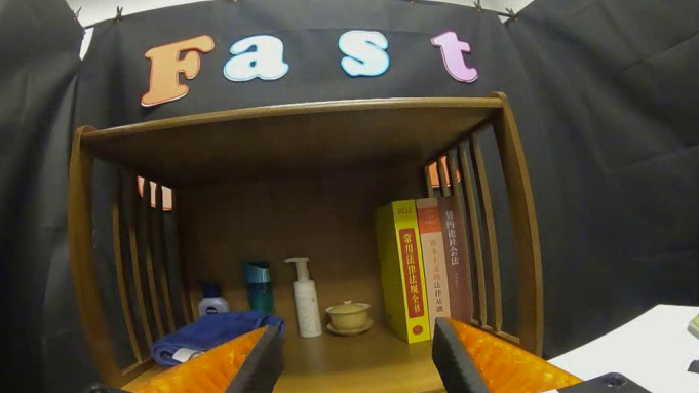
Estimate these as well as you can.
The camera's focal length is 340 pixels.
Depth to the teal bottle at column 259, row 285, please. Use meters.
0.672 m
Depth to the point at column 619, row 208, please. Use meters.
1.091 m
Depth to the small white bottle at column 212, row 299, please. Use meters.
0.658 m
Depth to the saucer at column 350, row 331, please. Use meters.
0.646 m
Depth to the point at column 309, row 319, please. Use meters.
0.674 m
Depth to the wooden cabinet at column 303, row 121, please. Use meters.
0.455 m
